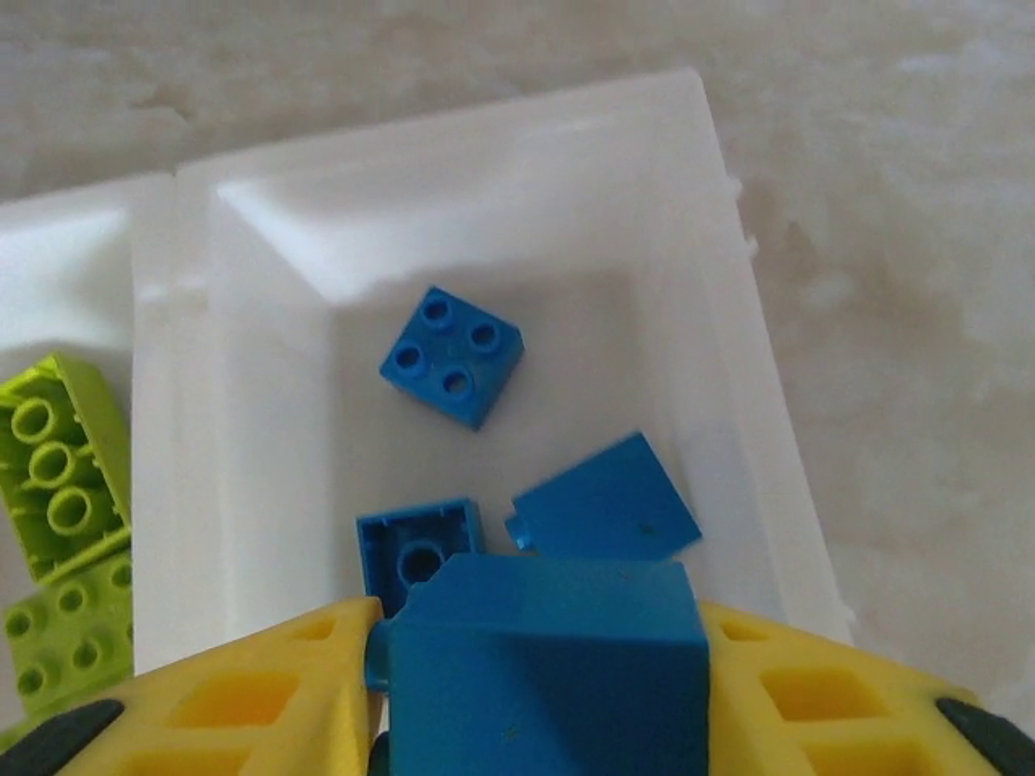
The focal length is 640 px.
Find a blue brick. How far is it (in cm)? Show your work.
Location: (453, 354)
Edge pixels: (405, 328), (505, 385)
Size in the image = √((505 - 405)² + (385 - 328)²) = 115 px
Real size ≈ 3.4 cm
Depth = focal length × real size / size in the image = 640 × 3.4 / 115 = 18.9 cm
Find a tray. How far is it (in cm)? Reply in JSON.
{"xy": [437, 146], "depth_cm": 13.9}
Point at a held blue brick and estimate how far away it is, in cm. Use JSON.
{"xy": [550, 639], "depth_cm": 6.8}
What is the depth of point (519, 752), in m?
0.07
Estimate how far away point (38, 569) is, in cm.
18.0
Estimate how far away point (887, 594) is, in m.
0.18
